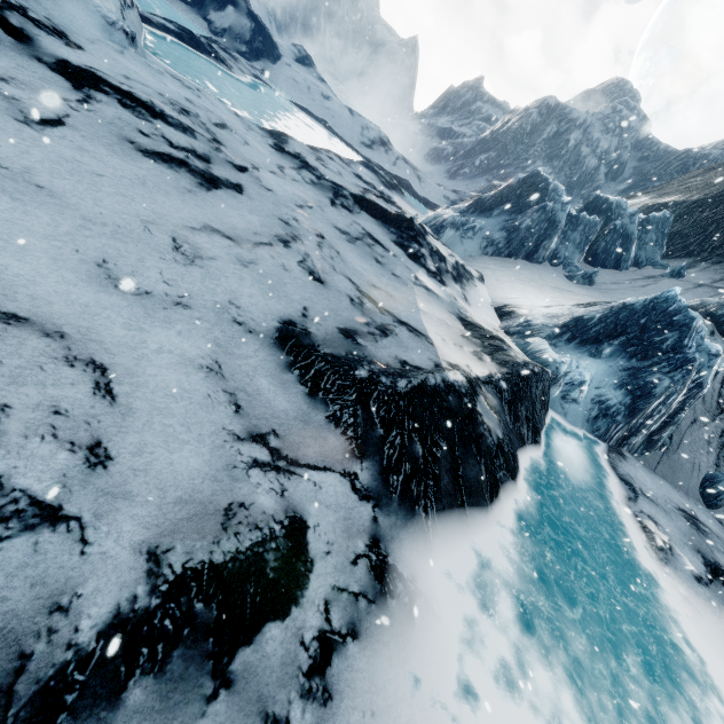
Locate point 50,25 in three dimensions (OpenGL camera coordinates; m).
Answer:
(-8.11, 8.77, -9.56)

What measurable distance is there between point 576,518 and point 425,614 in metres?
6.79

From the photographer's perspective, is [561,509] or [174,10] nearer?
[561,509]

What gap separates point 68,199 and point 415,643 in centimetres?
814

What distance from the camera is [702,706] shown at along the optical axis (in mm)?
6874

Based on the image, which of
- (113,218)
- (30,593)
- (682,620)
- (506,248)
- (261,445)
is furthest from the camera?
(506,248)

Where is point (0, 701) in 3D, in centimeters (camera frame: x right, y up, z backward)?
(-224, -211, -227)

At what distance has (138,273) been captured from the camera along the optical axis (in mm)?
5594

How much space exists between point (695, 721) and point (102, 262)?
1254cm

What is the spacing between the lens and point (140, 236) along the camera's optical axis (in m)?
6.23

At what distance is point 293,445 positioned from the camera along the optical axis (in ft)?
16.8

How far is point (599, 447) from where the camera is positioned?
14.2 m

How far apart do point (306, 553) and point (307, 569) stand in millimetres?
154

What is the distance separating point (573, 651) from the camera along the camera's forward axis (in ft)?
19.9

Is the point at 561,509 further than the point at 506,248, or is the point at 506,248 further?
the point at 506,248

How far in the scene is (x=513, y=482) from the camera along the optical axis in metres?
8.23

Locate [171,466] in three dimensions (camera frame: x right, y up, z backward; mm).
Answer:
(-1973, -1085, -3790)

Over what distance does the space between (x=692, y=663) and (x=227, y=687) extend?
998cm

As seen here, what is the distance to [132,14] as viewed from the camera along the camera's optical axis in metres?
18.0

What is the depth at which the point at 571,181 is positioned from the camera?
59.9 meters

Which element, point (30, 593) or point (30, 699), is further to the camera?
point (30, 593)

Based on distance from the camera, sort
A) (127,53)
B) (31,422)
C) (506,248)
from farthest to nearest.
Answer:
(506,248) → (127,53) → (31,422)

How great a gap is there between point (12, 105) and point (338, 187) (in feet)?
36.3
